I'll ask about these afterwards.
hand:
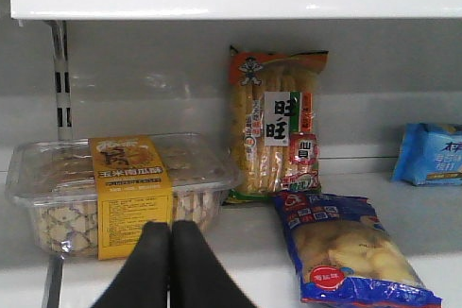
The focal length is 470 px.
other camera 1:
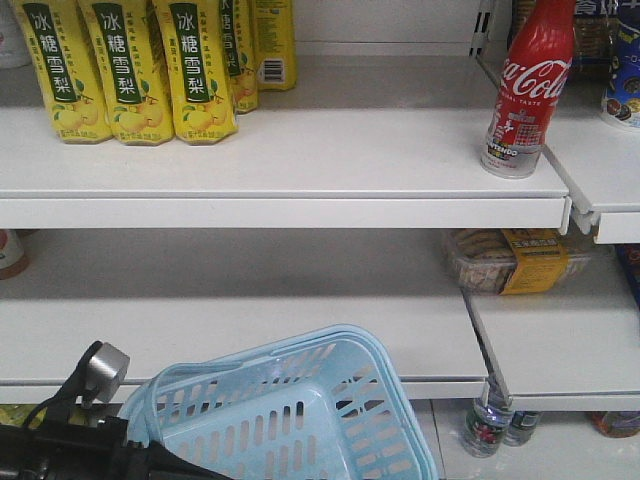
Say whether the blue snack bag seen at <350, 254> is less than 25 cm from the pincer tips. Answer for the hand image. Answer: no
